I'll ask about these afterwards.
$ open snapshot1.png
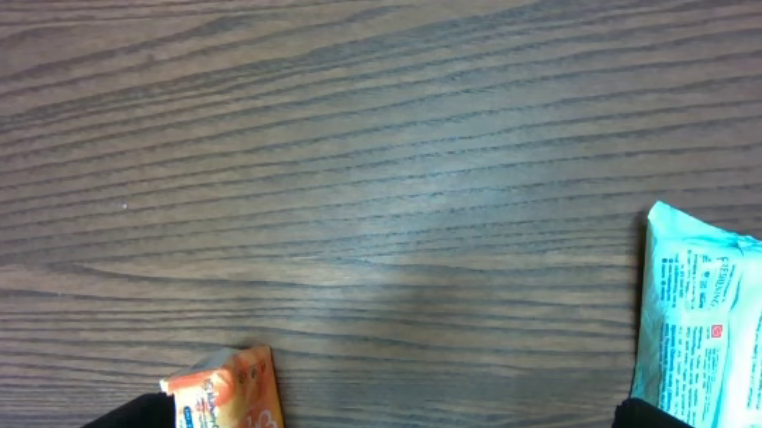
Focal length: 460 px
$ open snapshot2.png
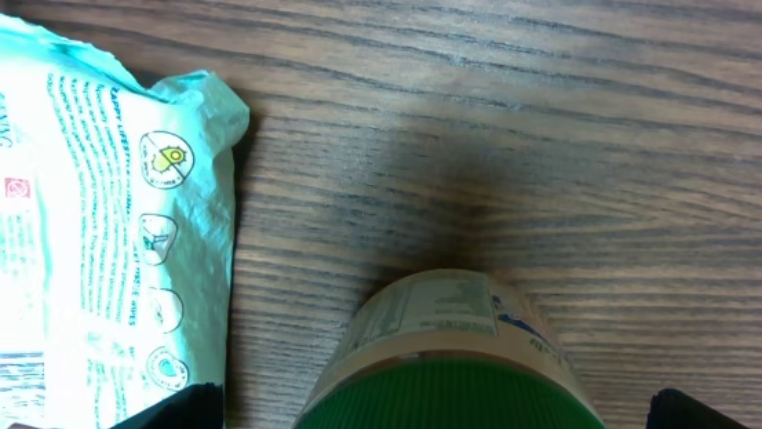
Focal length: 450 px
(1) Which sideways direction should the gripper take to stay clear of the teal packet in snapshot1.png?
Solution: left
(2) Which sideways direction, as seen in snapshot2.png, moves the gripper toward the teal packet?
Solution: left
